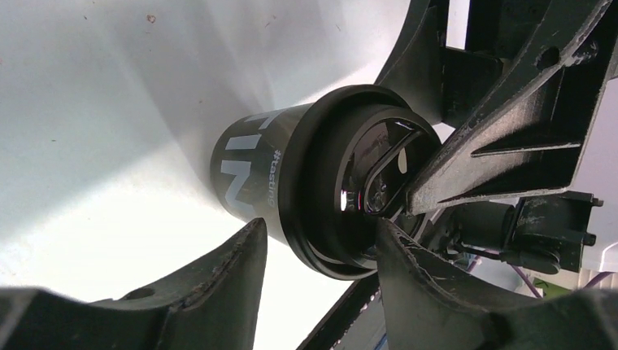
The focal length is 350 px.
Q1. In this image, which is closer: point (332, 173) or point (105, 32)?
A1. point (332, 173)

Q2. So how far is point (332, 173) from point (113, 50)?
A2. approximately 12.4 cm

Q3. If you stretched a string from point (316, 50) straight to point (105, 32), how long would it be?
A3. approximately 14.1 cm

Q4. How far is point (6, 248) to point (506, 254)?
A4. approximately 44.0 cm

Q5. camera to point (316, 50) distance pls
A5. approximately 26.2 cm

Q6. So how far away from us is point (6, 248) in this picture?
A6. approximately 14.9 cm

